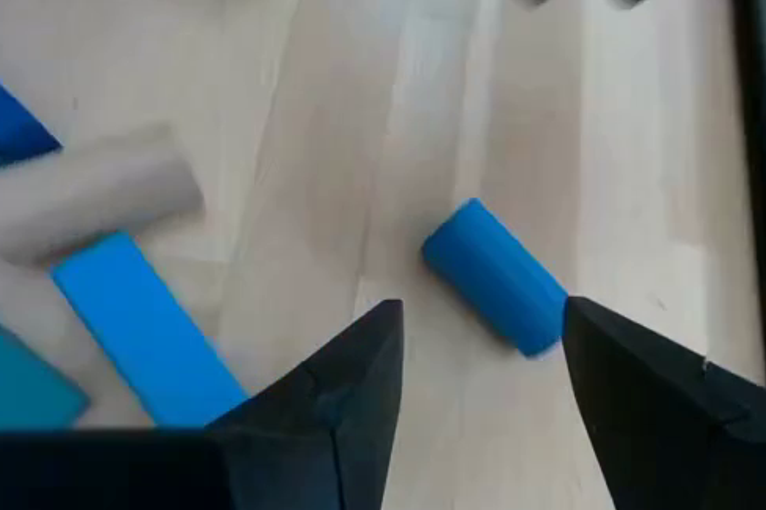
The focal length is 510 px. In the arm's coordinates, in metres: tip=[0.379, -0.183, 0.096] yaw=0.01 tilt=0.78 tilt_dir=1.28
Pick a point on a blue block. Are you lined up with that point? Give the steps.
Blue block: pixel (156, 346)
Where the gripper would land if it went straight down: (385, 377)
Offset right in the image: about -0.078 m
Offset up in the image: about 0.006 m
Image right, in the arm's axes = (cos(yaw), sin(yaw)) = (cos(0.01), sin(0.01)) = (1.000, 0.010)
Image up, in the arm's axes = (-sin(yaw), cos(yaw)) = (-0.010, 1.000)
Move = offset right * image right + offset up * image up = -0.078 * (1.000, 0.010) + 0.006 * (-0.010, 1.000) = (-0.078, 0.005) m
New position = tip + move = (0.379, -0.183) + (-0.078, 0.005) = (0.301, -0.178) m
Distance to move = sqrt((-0.078)^2 + 0.005^2) = 0.078 m
Lined up (within 0.02 m)? 0.078 >= 0.02, so no
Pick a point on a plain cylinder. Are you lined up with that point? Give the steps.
Plain cylinder: pixel (72, 195)
Where the gripper would land if it went straight down: (385, 377)
Offset right in the image: about -0.108 m
Offset up in the image: about 0.049 m
Image right, in the arm's axes = (cos(yaw), sin(yaw)) = (cos(0.01), sin(0.01)) = (1.000, 0.010)
Image up, in the arm's axes = (-sin(yaw), cos(yaw)) = (-0.010, 1.000)
Move = offset right * image right + offset up * image up = -0.108 * (1.000, 0.010) + 0.049 * (-0.010, 1.000) = (-0.108, 0.048) m
New position = tip + move = (0.379, -0.183) + (-0.108, 0.048) = (0.271, -0.135) m
Distance to move = sqrt((-0.108)^2 + 0.048^2) = 0.118 m
Lined up (within 0.02 m)? 0.118 >= 0.02, so no
